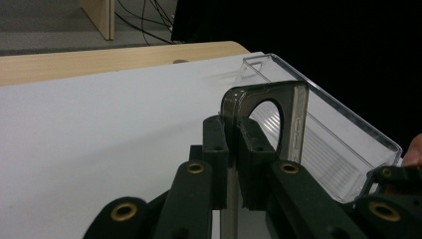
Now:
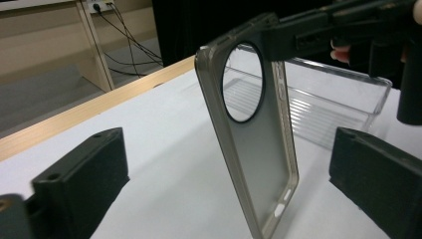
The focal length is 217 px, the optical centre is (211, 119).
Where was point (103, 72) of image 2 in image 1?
[107, 13]
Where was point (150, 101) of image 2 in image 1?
[171, 76]
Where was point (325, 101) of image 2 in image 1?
[347, 148]
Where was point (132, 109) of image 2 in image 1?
[152, 78]
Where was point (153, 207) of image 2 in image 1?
[160, 193]
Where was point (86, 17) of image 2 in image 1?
out of view
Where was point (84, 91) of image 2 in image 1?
[79, 24]
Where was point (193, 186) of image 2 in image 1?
hidden
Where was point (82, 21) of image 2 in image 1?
out of view
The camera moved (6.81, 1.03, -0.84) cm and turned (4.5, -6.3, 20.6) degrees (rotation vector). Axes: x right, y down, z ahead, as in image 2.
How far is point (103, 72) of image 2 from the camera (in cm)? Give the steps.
Same point in image 1: (107, 13)
Lens distortion: small
With the camera's turn undone = (107, 13) rotated by (-4.5, 6.3, -20.6) degrees = (112, 73)
Shift in x = 112 - 103 = 9 px, too small to triangulate
Estimated depth ≈ 157.4 cm
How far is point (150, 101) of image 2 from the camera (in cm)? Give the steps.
Same point in image 1: (171, 76)
Lens distortion: small
With the camera's turn undone = (171, 76) rotated by (-4.5, 6.3, -20.6) degrees = (186, 106)
Shift in x = 186 - 150 = 36 px
Pixels from centre = 186 - 211 = -25 px
Depth = (focal length · move right - pixels from centre · move ahead) / shift = (217 · 6.81 - (-25) · (-0.84)) / 36 = (1477.77 - 21) / 36 = 1456.77 / 36 = 40.5 cm
